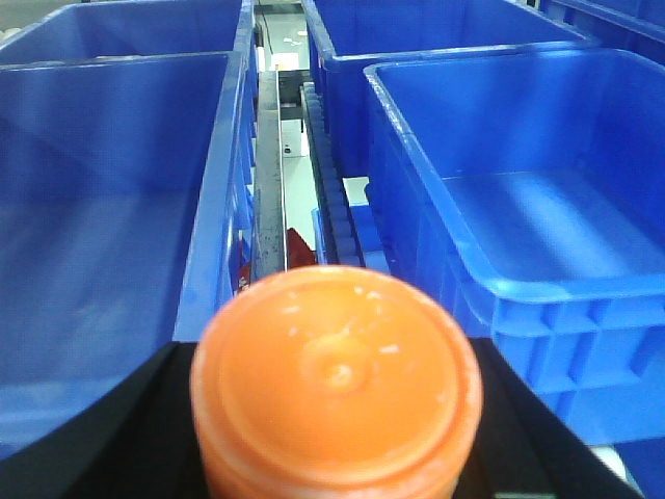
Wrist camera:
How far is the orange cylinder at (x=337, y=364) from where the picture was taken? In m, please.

Around 0.08 m.

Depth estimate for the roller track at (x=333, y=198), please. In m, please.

0.65 m from the camera.

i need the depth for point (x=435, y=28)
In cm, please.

I'd say 103 cm.

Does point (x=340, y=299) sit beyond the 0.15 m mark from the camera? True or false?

false

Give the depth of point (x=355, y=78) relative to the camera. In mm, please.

614 mm from the camera.

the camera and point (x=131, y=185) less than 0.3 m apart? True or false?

false

